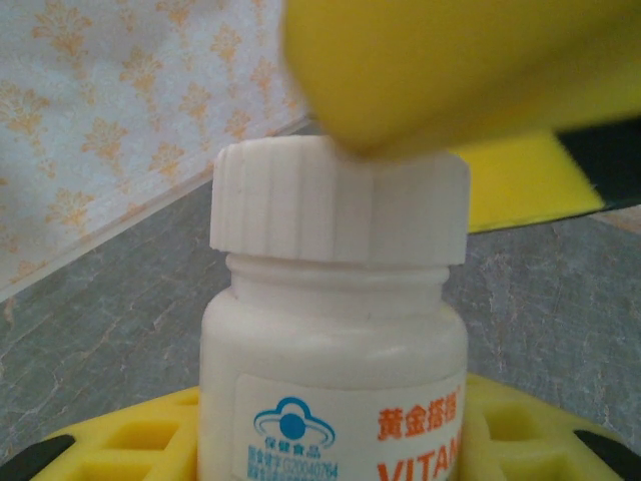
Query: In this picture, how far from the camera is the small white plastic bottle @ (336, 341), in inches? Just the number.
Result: 2.1
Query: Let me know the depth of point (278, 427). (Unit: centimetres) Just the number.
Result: 5.3
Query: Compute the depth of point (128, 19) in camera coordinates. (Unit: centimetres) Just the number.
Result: 44.3
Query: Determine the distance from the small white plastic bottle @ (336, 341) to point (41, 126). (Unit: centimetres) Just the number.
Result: 48.8
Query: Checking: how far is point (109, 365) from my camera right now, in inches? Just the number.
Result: 14.2
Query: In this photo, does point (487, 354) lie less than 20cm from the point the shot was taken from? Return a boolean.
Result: false
